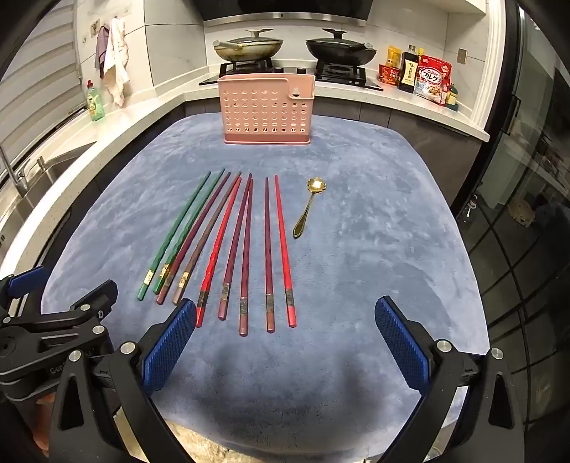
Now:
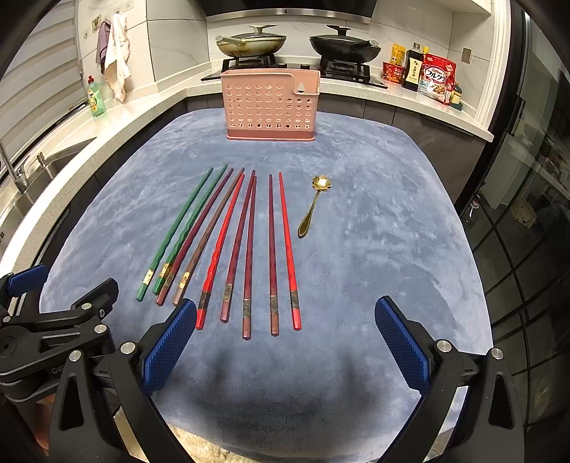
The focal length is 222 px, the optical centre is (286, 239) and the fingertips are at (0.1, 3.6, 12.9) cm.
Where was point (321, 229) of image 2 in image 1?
[315, 230]
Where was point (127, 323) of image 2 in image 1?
[128, 323]
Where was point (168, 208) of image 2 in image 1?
[168, 211]
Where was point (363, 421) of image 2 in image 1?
[357, 416]
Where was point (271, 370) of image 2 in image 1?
[267, 366]
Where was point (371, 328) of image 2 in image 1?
[364, 325]
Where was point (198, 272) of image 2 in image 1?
[197, 272]
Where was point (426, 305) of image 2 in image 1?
[419, 303]
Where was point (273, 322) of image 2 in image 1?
[269, 320]
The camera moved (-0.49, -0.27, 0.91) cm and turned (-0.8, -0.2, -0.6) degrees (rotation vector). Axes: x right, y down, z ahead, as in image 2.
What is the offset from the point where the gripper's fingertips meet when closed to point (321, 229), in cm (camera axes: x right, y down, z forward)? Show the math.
Same point in image 1: (315, 230)
Lens distortion: small
Without the rotation = (315, 230) rotated by (0.8, 0.2, 0.6) degrees = (316, 227)
Shift in x = 316 − 321 = -5 px, too small to triangulate
Depth by eye ≈ 27.2 cm
Right of the camera = (x − centre x) × depth / focal length = (321 − 286) × 27.2 / 222 = 4.3 cm
Down from the camera = (y − centre y) × depth / focal length = (229 − 239) × 27.2 / 222 = -1.2 cm
From the fingertips = (right, down, depth) − fingertips = (4.3, -1.2, 27.2) − (0.1, 3.6, 12.9) = (4.2, -4.8, 14.3) cm
Between the fingers? no
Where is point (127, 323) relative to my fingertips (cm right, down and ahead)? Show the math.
Same point in image 1: (128, 323)
Lens distortion: too large to triangulate
Depth by eye ≈ 18.3 cm
Right of the camera ≈ -17.4 cm
Down from the camera ≈ 9.3 cm
From the fingertips = (right, down, depth) − fingertips = (-17.4, 9.3, 18.3) − (0.1, 3.6, 12.9) = (-17.5, 5.7, 5.4) cm
Between the fingers? no
